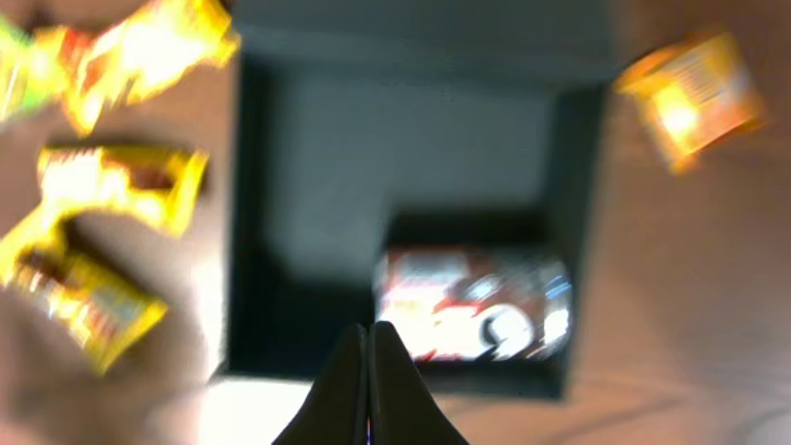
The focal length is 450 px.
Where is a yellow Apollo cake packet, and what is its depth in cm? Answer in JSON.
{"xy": [137, 180], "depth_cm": 28.8}
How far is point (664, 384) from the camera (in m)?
0.33
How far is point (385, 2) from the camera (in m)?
0.24
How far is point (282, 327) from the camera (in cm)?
31.7
